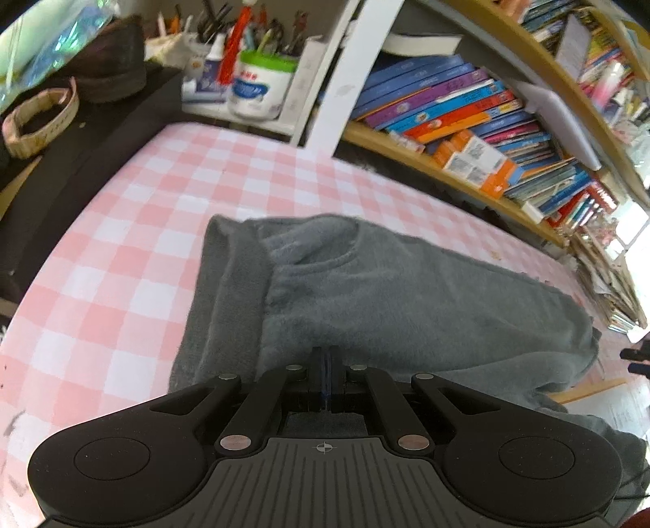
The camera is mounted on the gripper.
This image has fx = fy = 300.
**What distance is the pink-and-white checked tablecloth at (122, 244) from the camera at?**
In this image, the depth of the pink-and-white checked tablecloth at (122, 244) is roughly 0.175 m.

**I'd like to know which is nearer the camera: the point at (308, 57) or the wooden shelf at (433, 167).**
Of the point at (308, 57) and the wooden shelf at (433, 167), the one in front from the camera's view is the point at (308, 57).

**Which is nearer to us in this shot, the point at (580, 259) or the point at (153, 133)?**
In the depth comparison of the point at (580, 259) and the point at (153, 133), the closer one is the point at (153, 133).

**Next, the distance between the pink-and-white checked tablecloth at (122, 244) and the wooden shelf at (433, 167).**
The real-world distance between the pink-and-white checked tablecloth at (122, 244) and the wooden shelf at (433, 167) is approximately 0.433 m.

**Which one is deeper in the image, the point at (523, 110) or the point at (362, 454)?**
Depth comparison of the point at (362, 454) and the point at (523, 110): the farther is the point at (523, 110).

